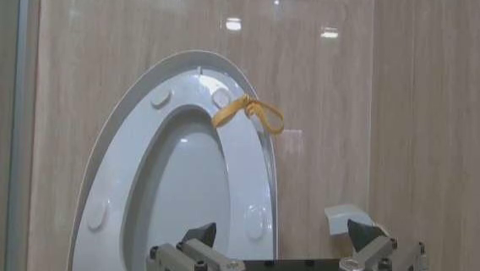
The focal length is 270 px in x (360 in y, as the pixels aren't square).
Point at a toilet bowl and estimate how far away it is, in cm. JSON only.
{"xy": [166, 174], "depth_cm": 58.0}
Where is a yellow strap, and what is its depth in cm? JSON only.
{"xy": [254, 107], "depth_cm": 54.9}
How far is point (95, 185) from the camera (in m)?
0.52
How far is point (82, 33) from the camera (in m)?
0.74
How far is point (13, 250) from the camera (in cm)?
67.9
